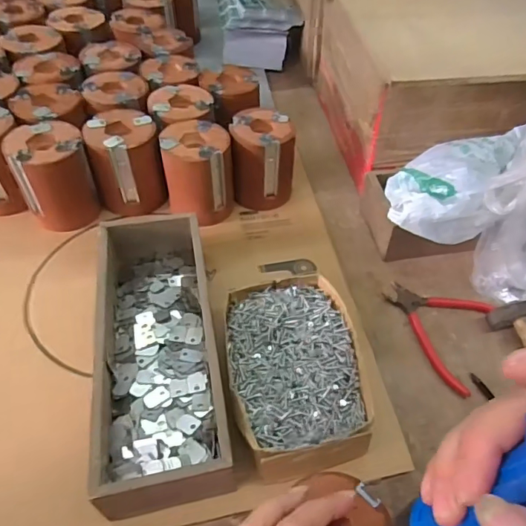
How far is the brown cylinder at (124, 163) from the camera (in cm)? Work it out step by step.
Endpoints: (115, 109), (132, 216)
Real size ≈ 13.1 cm
Size in pixels = √((132 - 115)² + (216 - 109)²) = 108 px
Focal length ≈ 480 px
Depth = focal length × real size / size in pixels = 480 × 13.1 / 108 = 58.2 cm
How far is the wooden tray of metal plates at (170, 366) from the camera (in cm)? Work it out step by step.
Endpoints: (137, 217), (167, 508)
Real size ≈ 27.5 cm
Size in pixels = √((167 - 137)² + (508 - 217)²) = 293 px
Depth = focal length × real size / size in pixels = 480 × 27.5 / 293 = 45.1 cm
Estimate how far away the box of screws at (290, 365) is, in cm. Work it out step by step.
Endpoints: (276, 281), (315, 471)
Real size ≈ 18.2 cm
Size in pixels = √((315 - 276)² + (471 - 281)²) = 194 px
Depth = focal length × real size / size in pixels = 480 × 18.2 / 194 = 45.0 cm
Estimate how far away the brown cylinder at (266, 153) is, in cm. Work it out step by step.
Endpoints: (259, 108), (268, 210)
Real size ≈ 13.0 cm
Size in pixels = √((268 - 259)² + (210 - 108)²) = 102 px
Depth = focal length × real size / size in pixels = 480 × 13.0 / 102 = 61.2 cm
